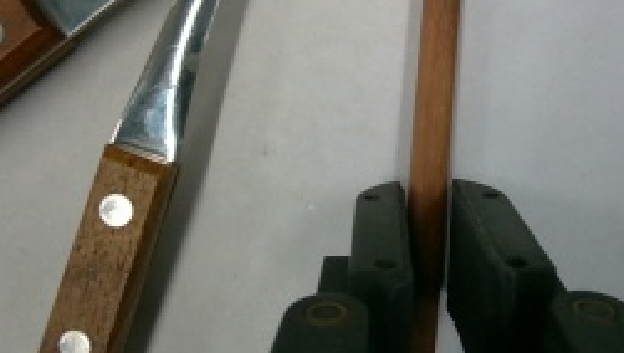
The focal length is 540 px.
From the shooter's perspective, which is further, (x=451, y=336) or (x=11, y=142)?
(x=11, y=142)

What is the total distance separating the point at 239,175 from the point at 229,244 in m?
0.014

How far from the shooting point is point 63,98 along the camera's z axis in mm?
116

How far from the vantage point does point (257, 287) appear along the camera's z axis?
0.372 feet

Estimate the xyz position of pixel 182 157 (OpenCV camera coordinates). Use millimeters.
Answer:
(-26, -4, 114)

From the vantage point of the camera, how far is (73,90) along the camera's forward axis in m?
0.116

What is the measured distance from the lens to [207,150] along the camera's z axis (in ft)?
0.371

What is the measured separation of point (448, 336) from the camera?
9.5 centimetres

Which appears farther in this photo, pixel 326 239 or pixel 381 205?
pixel 326 239

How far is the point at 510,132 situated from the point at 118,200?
7.6 centimetres

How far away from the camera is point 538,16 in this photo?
0.104 metres

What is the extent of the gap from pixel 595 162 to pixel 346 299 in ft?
0.217

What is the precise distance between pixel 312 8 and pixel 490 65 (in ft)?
0.123

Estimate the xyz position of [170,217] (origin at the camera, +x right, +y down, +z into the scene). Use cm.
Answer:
(-2.8, 0.8, 11.5)

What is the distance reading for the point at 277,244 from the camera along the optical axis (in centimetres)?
11.2

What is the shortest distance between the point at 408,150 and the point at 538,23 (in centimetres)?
3.6

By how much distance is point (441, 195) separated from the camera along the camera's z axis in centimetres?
9.4

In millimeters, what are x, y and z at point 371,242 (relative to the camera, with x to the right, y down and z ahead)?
(9, 9, 77)

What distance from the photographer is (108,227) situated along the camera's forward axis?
10.4 cm
